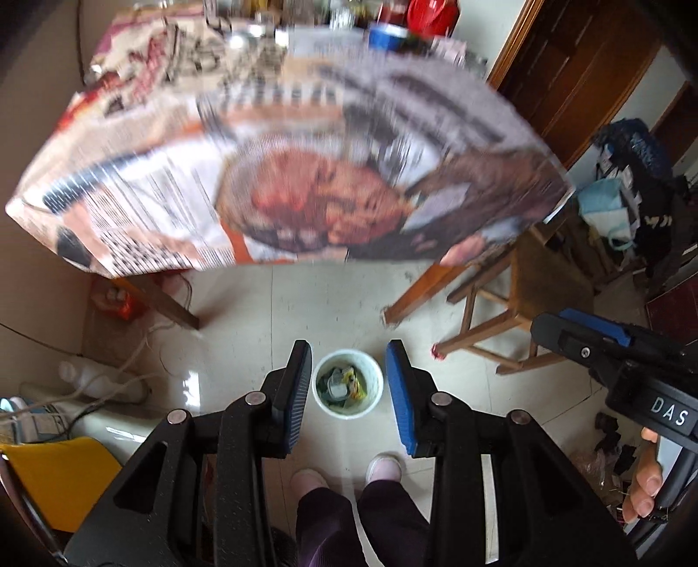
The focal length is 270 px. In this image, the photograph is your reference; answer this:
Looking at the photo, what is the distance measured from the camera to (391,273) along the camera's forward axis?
99.4 centimetres

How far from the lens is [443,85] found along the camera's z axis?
0.290m

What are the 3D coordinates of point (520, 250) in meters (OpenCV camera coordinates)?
(0.425, -0.076, 0.566)

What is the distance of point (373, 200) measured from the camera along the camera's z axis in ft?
0.832

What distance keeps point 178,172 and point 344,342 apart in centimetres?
75.4

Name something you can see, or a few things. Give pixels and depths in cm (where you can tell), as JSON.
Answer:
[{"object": "small white trash bin", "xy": [347, 384], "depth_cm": 77.3}, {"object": "white bottle", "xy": [96, 384]}]

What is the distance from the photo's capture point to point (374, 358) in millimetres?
856

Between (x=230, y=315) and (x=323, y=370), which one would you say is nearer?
(x=323, y=370)

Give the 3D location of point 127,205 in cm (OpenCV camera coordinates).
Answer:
(-22.7, -7.8, 19.6)

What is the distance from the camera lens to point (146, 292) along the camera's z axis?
47.7 centimetres

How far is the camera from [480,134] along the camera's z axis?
0.238 meters

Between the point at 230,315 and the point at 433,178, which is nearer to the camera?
the point at 433,178

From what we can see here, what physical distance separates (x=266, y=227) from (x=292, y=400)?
0.754ft

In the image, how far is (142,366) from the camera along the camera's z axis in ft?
2.257

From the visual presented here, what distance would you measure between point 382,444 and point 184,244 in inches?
31.38

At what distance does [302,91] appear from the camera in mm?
218

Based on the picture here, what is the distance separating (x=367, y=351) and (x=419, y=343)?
187mm

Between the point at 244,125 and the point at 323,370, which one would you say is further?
the point at 323,370
